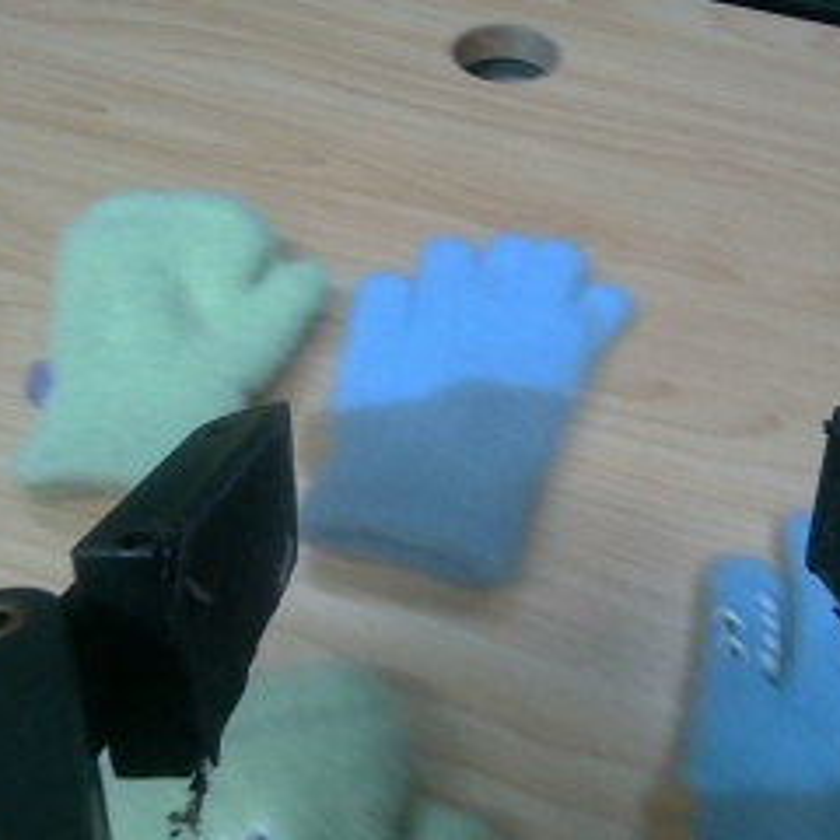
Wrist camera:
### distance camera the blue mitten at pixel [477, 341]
0.233m

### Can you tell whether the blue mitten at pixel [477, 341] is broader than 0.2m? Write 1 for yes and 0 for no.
0

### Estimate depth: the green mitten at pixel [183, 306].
0.227m

